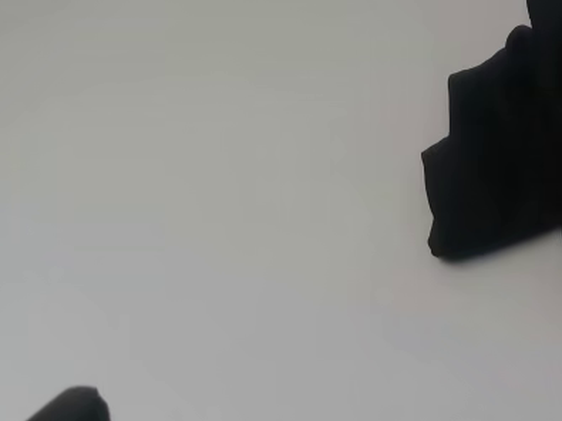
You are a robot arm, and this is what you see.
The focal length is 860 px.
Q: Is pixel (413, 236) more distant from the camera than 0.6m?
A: no
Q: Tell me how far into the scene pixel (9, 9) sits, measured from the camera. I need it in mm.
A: approximately 621mm
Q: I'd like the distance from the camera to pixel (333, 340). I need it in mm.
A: approximately 423mm
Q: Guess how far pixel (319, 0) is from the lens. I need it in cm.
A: approximately 59.4cm
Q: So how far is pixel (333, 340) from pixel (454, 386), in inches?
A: approximately 2.5in
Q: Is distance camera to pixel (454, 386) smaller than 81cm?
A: yes
